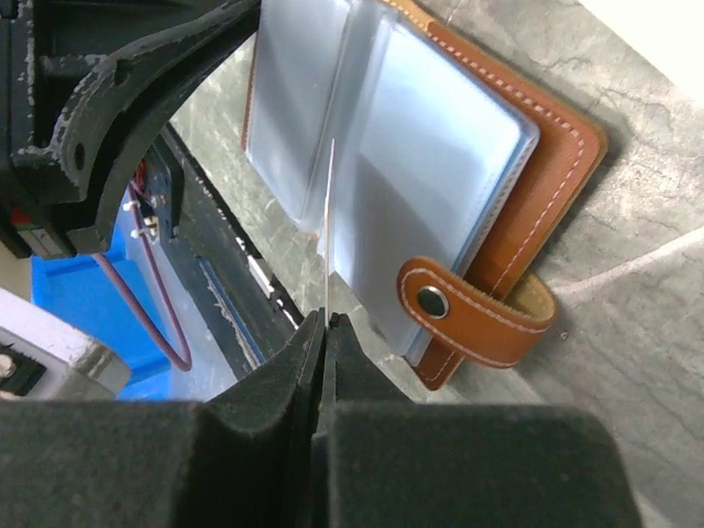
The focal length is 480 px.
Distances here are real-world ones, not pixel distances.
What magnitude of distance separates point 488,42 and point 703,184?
60mm

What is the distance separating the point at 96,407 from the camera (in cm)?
3.3

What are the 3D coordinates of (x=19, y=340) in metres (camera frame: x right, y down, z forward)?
(-0.084, 0.019, 0.118)

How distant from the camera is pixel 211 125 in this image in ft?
0.93

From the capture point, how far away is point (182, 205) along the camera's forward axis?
14.20 inches

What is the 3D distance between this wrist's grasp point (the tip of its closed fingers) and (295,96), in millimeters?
88

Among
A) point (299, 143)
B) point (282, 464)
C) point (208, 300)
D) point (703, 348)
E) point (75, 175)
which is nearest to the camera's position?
point (282, 464)

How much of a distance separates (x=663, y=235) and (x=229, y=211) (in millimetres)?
243

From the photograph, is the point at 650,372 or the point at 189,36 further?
the point at 189,36

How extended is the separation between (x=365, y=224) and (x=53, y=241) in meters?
0.10

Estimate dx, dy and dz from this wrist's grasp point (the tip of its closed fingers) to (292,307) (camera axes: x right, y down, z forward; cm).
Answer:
(-2.5, 0.6, 10.9)

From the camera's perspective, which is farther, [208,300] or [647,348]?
[208,300]

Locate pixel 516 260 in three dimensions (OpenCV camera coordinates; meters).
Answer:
(0.042, -0.001, 0.123)

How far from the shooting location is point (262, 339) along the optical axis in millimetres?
303

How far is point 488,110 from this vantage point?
0.12 m

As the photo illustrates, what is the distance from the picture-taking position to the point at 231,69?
0.24 metres

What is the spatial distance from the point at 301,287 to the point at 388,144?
0.11m

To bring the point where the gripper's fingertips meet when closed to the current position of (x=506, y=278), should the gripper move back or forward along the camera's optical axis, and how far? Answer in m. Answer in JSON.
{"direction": "back", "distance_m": 0.023}

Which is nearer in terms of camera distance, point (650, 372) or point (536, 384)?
point (650, 372)

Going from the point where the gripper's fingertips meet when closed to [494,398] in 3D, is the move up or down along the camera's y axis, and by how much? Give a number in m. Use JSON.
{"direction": "down", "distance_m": 0.025}

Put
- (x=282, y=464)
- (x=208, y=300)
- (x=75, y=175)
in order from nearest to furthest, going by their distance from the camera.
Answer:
(x=282, y=464)
(x=75, y=175)
(x=208, y=300)

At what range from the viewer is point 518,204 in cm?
12.0

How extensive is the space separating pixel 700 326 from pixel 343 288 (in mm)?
133

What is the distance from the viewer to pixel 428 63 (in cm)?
13.0

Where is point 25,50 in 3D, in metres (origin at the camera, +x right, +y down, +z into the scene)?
(-0.090, -0.059, 0.129)

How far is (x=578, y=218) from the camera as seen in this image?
0.376 feet

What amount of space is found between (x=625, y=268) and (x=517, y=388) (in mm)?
52
